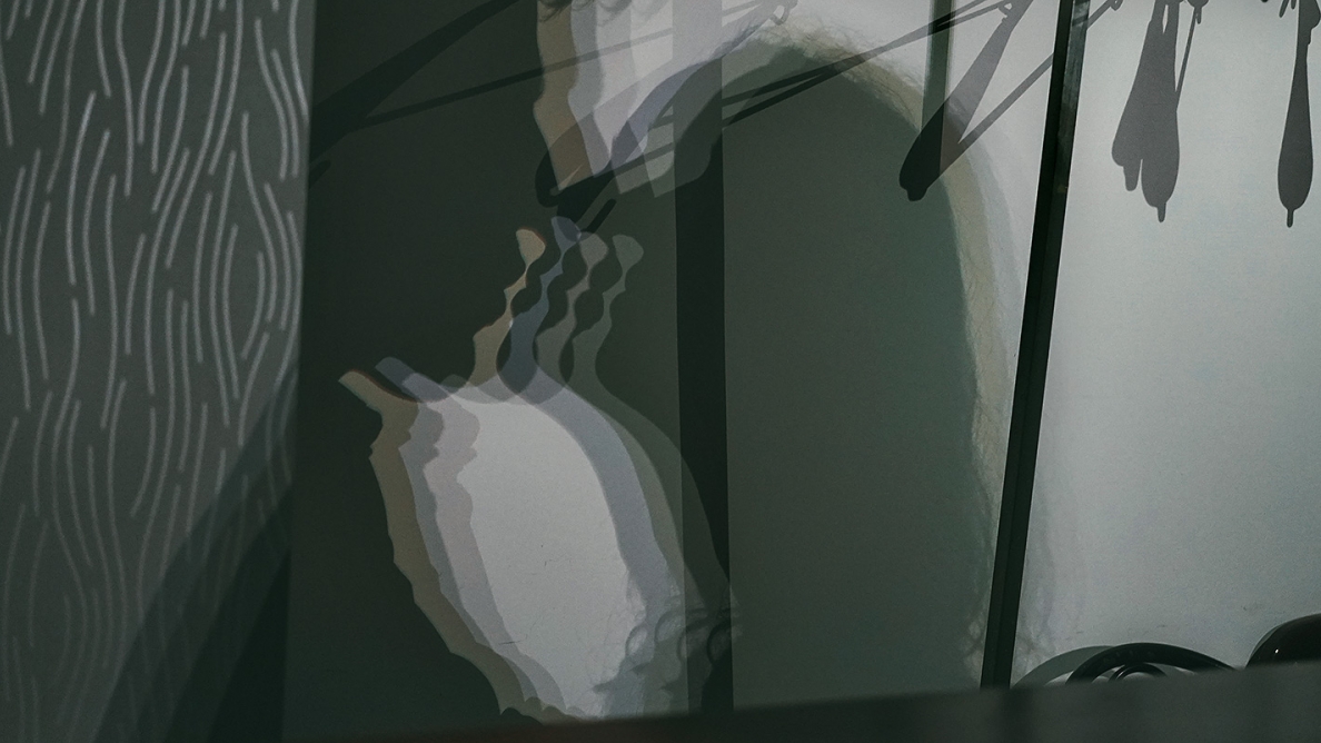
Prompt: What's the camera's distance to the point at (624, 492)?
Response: Close to 208.5 cm.

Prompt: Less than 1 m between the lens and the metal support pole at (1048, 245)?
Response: No.

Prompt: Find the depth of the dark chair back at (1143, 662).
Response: 215.0 cm from the camera.

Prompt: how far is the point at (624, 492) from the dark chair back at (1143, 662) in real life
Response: Somewhere around 79.9 cm.

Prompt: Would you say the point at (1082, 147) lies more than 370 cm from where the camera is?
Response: No.

